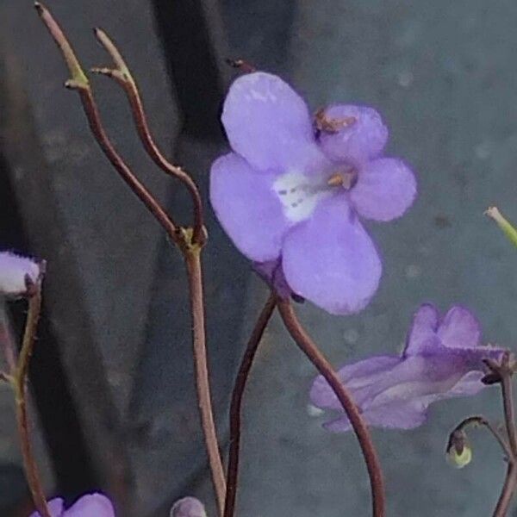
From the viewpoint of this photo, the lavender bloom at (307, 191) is 0.219 m away.
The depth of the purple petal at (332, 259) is 0.209 m.
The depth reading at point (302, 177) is 0.220 m.
